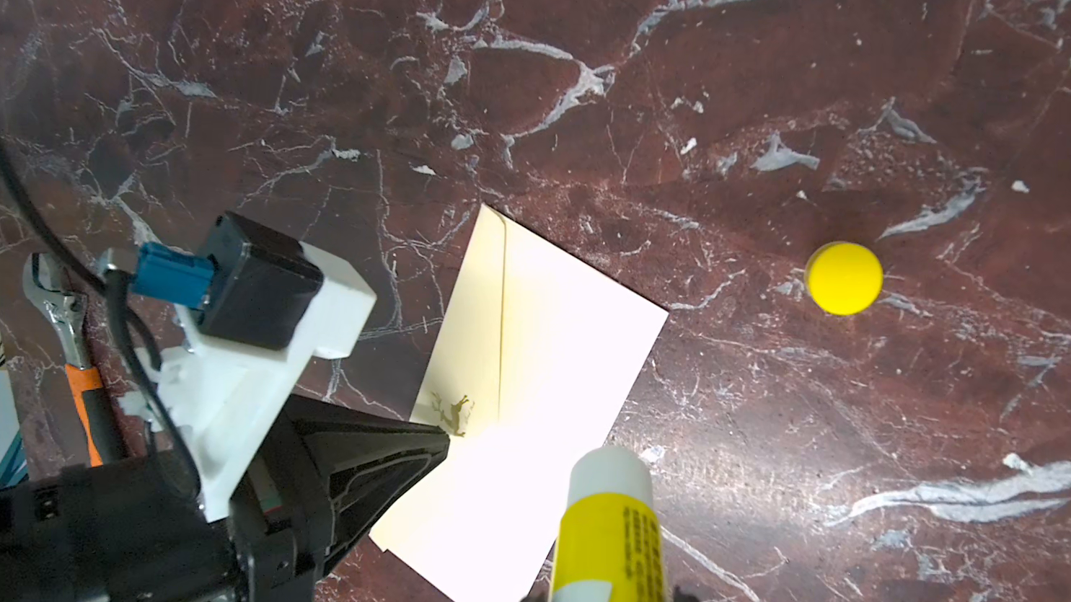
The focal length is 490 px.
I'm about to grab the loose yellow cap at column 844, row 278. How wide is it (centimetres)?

2.8 centimetres.

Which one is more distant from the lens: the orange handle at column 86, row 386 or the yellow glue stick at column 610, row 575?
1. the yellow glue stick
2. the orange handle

2. the orange handle

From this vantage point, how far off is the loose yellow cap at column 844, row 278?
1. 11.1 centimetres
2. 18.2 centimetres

2. 18.2 centimetres

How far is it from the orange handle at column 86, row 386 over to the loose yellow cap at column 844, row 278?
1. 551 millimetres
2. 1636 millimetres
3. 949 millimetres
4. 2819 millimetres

1. 551 millimetres

